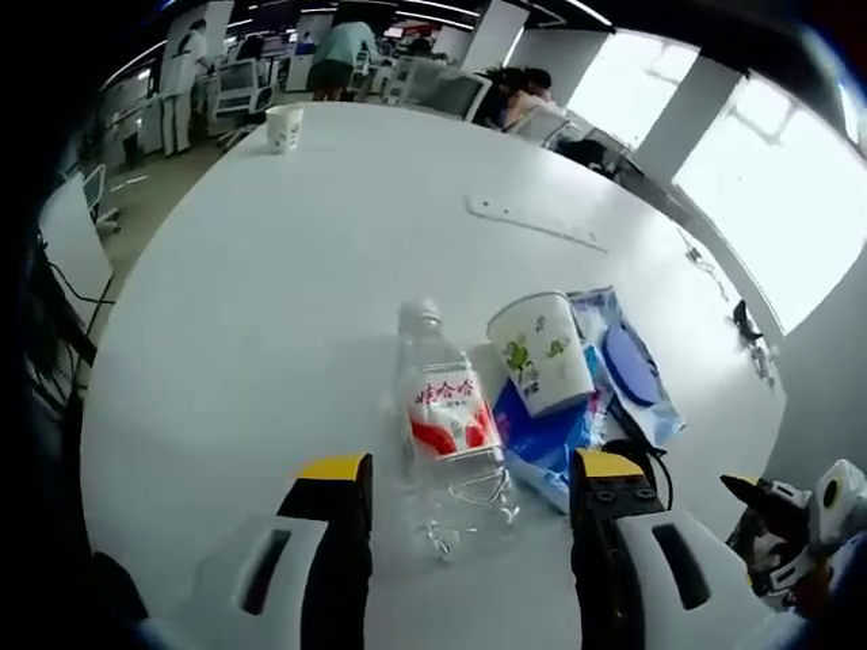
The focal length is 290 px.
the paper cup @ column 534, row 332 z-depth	20.0 cm
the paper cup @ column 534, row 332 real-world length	8.5 cm
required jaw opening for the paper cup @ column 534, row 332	5.5 cm
